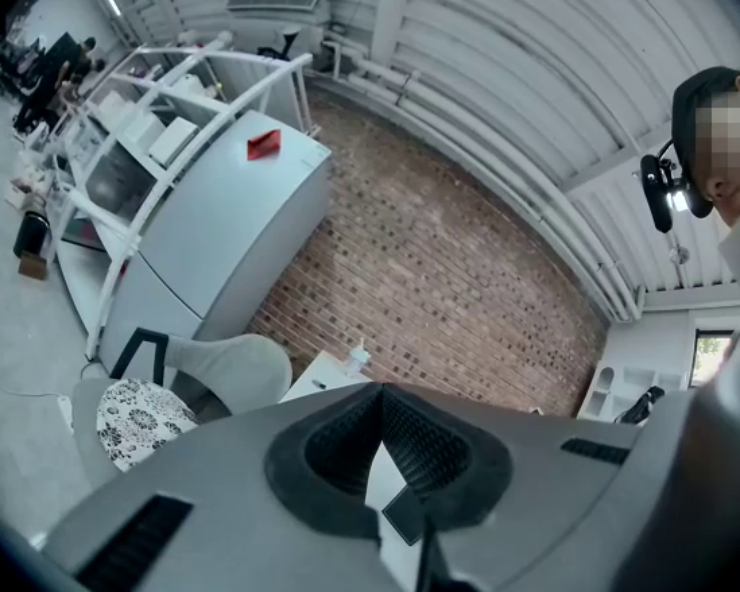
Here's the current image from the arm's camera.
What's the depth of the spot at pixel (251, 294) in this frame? around 99.0 centimeters
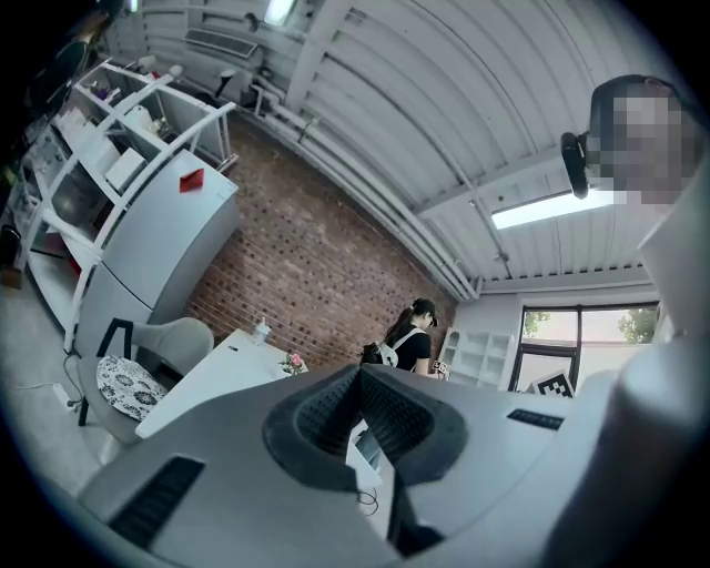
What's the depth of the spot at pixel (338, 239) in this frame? around 183.1 centimeters
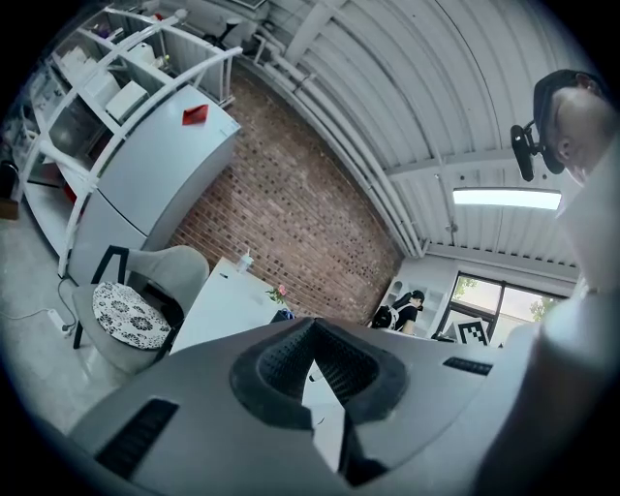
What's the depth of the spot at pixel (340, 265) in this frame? around 209.1 centimeters
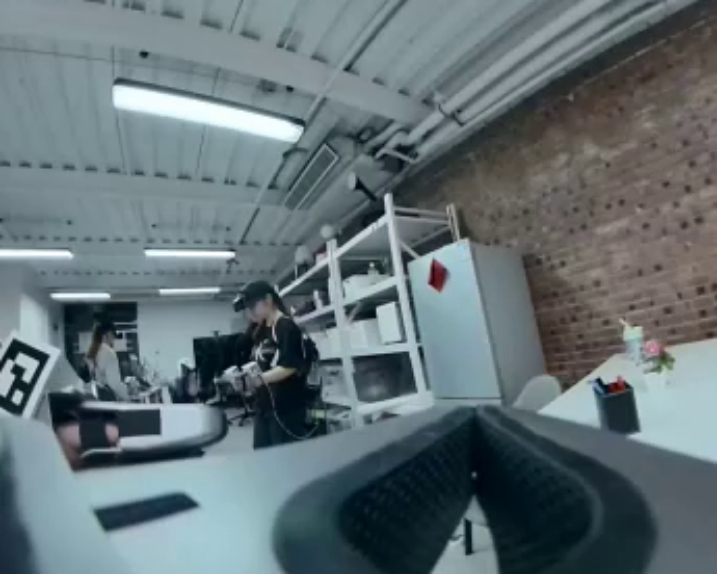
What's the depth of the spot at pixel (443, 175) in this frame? around 256.1 centimeters
